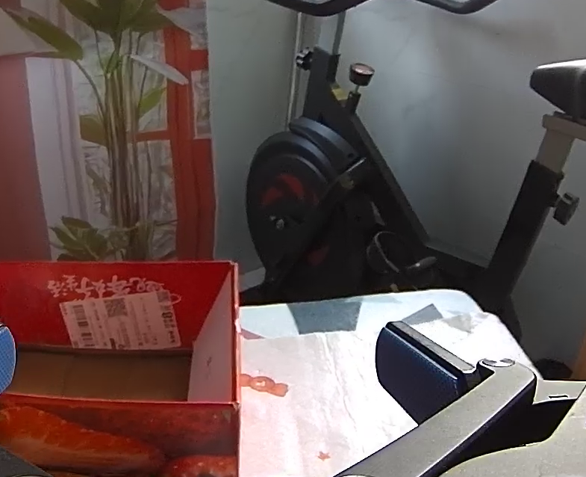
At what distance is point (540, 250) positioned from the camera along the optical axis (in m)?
1.188

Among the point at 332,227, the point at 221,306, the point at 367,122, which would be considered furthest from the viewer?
the point at 367,122

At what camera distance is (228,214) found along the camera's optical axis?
5.493 ft

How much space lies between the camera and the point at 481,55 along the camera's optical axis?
1211 millimetres

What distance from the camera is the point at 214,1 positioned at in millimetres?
1441

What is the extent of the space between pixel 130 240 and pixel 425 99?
822mm

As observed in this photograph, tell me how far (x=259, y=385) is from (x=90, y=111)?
26.38 inches

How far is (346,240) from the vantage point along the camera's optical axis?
132.5cm

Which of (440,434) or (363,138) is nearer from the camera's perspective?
(440,434)

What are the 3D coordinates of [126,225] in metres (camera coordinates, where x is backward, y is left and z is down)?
(-1.153, 0.352, -0.026)

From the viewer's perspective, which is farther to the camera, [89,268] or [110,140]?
[110,140]

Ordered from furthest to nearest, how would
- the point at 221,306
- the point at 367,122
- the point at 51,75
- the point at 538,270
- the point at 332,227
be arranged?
the point at 367,122, the point at 332,227, the point at 538,270, the point at 51,75, the point at 221,306

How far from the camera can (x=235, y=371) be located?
1.466 feet

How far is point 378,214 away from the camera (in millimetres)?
1296

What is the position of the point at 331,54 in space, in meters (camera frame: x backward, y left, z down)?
(-1.217, -0.096, -0.410)

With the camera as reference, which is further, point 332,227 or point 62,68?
point 332,227

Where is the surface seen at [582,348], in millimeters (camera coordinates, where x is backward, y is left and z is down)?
(-583, -342, 131)

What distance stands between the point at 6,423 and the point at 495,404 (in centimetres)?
43.1

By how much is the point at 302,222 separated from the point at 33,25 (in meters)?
0.804

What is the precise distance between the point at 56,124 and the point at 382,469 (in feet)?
3.451

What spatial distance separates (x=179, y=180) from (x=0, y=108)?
42.1cm

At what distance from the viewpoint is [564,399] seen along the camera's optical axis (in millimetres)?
87

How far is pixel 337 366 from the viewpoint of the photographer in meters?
0.656
